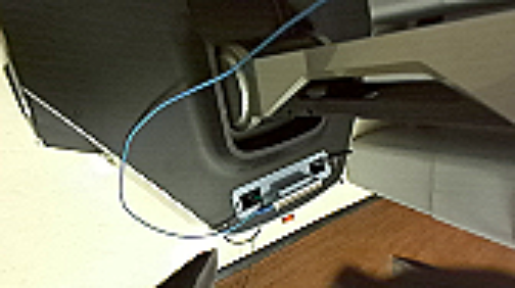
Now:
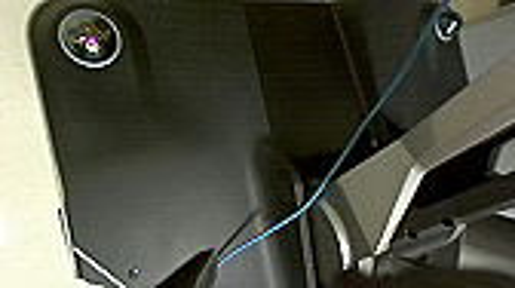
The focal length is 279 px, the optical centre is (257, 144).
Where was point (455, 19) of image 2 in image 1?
out of view
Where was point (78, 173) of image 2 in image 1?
[16, 29]
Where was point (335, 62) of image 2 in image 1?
out of view
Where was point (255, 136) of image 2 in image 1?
[174, 13]
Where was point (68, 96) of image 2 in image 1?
out of view
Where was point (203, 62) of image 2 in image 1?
out of view
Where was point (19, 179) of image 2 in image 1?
out of view
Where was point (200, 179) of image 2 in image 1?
[128, 44]
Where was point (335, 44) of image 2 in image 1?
out of view
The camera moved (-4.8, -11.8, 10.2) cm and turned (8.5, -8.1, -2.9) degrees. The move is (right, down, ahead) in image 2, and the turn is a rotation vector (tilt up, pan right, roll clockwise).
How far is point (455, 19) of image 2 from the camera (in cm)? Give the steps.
Match in image 1: out of view, so can't triangulate
Estimated depth ≈ 47.4 cm
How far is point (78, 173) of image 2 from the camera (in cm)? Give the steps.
Match in image 1: (16, 29)
Lens distortion: small
Corrected for the turn = (16, 29) rotated by (-8.5, 8.1, 2.9) degrees = (91, 74)
Shift in y = 74 - 173 = -99 px
Pixels from centre = 74 - 144 = -70 px
Depth = (focal length * move down - pixels from centre * move ahead) / shift = (279 * (-11.8) - (-70) * 10.2) / (-99) = (-3292.2 - (-714)) / (-99) = -2578.2 / (-99) = 26.0 cm
